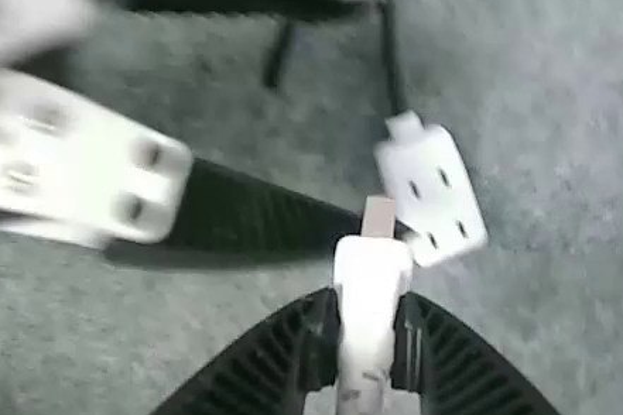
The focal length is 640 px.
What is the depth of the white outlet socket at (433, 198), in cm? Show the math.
Actual size ≈ 5.8 cm
Endpoints: (398, 114), (457, 256)
Size in the image = √((457 − 398)² + (256 − 114)²) = 154 px
Distance from the camera = focal length × actual size / size in the image = 640 × 5.8 / 154 = 24.1 cm
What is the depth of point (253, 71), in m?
0.24
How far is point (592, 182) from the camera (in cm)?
26.4
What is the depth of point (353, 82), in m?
0.24
